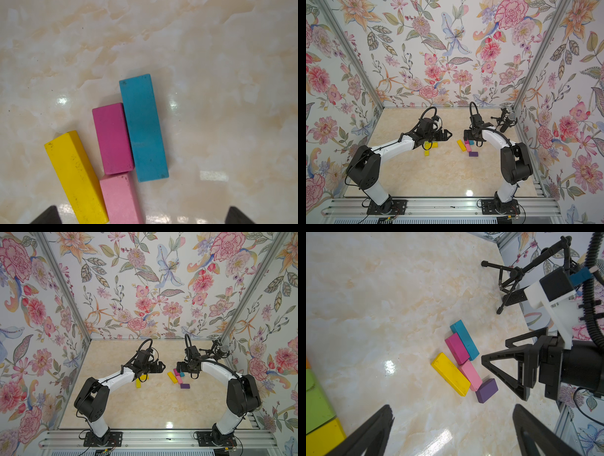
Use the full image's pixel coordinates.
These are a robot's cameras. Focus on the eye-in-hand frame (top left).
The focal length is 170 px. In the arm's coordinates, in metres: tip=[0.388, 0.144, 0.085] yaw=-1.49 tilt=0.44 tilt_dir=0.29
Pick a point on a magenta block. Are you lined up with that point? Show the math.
Magenta block: at (112, 138)
Going straight down, the gripper lands at: (152, 181)
Gap right in the image ≈ -0.037 m
Gap up in the image ≈ 0.037 m
Image right, in the arm's axes = (cos(yaw), sin(yaw)) = (cos(-1.49), sin(-1.49)) = (0.081, -0.997)
Image up, in the arm's axes = (-sin(yaw), cos(yaw)) = (0.997, 0.081)
Move = gap right × image right + gap up × image up = -0.037 × (0.081, -0.997) + 0.037 × (0.997, 0.081) = (0.034, 0.040) m
Target = tip + move = (0.388, 0.144) + (0.034, 0.040) = (0.422, 0.184) m
Distance to move = √(0.034² + 0.040²) = 0.052 m
Lined up (within 0.02 m)? 0.052 ≥ 0.02, so no
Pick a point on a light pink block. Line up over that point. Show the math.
Light pink block: at (121, 208)
Going straight down, the gripper lands at: (152, 181)
Gap right in the image ≈ -0.029 m
Gap up in the image ≈ -0.025 m
Image right, in the arm's axes = (cos(yaw), sin(yaw)) = (cos(-1.49), sin(-1.49)) = (0.081, -0.997)
Image up, in the arm's axes = (-sin(yaw), cos(yaw)) = (0.997, 0.081)
Move = gap right × image right + gap up × image up = -0.029 × (0.081, -0.997) + (-0.025) × (0.997, 0.081) = (-0.027, 0.027) m
Target = tip + move = (0.388, 0.144) + (-0.027, 0.027) = (0.361, 0.171) m
Distance to move = √((-0.027)² + 0.027²) = 0.038 m
Lined up before moving (within 0.02 m)? 0.038 ≥ 0.02, so no
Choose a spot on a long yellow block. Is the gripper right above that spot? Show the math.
Long yellow block: at (77, 179)
Going straight down, the gripper lands at: (152, 181)
Gap right in the image ≈ -0.073 m
Gap up in the image ≈ -0.001 m
Image right, in the arm's axes = (cos(yaw), sin(yaw)) = (cos(-1.49), sin(-1.49)) = (0.081, -0.997)
Image up, in the arm's axes = (-sin(yaw), cos(yaw)) = (0.997, 0.081)
Move = gap right × image right + gap up × image up = -0.073 × (0.081, -0.997) + (-0.001) × (0.997, 0.081) = (-0.007, 0.073) m
Target = tip + move = (0.388, 0.144) + (-0.007, 0.073) = (0.381, 0.217) m
Distance to move = √((-0.007)² + 0.073²) = 0.073 m
Lined up (within 0.02 m)? 0.073 ≥ 0.02, so no
